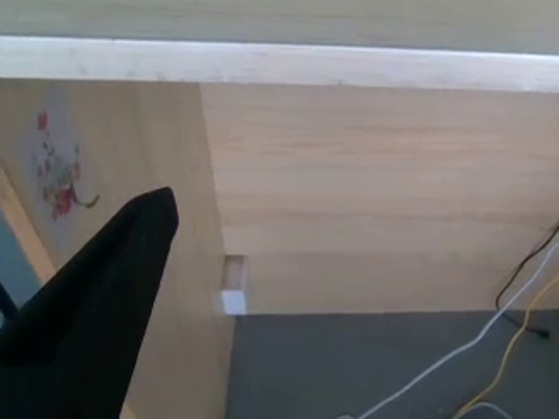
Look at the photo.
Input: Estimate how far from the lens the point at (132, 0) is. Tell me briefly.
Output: From the lens, the point at (132, 0) is about 25.9 cm away.
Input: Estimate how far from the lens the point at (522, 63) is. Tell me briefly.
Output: From the lens, the point at (522, 63) is about 23.0 cm away.
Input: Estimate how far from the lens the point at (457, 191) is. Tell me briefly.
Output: From the lens, the point at (457, 191) is about 94.2 cm away.
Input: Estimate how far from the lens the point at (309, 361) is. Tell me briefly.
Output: From the lens, the point at (309, 361) is about 113.0 cm away.
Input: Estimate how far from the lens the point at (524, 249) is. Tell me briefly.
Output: From the lens, the point at (524, 249) is about 104.3 cm away.
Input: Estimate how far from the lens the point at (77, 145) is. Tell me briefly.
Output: From the lens, the point at (77, 145) is about 40.2 cm away.
